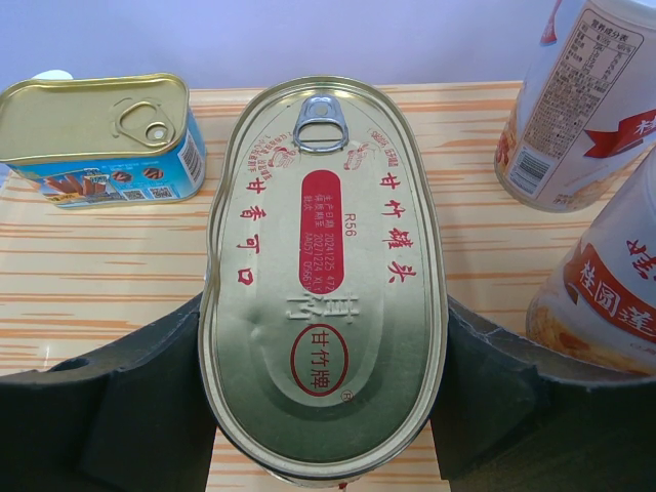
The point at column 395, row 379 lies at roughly 0.098 metres from the camera.
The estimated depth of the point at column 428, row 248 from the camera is 0.110 metres.
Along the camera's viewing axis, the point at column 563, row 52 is 0.155 metres out.
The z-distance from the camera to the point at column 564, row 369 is 0.067 metres.
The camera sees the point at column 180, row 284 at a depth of 0.213 metres.
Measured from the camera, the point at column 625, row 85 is 0.146 metres away.
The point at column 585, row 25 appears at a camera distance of 0.142 metres.
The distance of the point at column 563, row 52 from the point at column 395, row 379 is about 0.144 metres.
